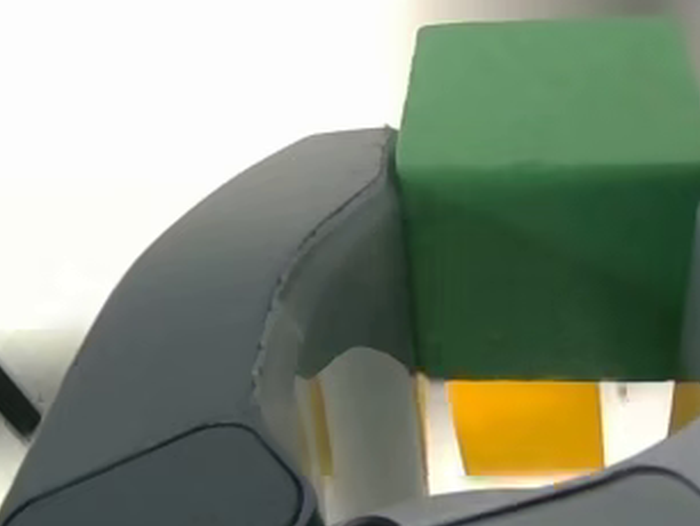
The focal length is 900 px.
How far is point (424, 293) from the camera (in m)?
0.12
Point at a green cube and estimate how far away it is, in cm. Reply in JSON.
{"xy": [557, 149], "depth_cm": 10.6}
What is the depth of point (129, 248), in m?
0.32
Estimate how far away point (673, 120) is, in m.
0.11
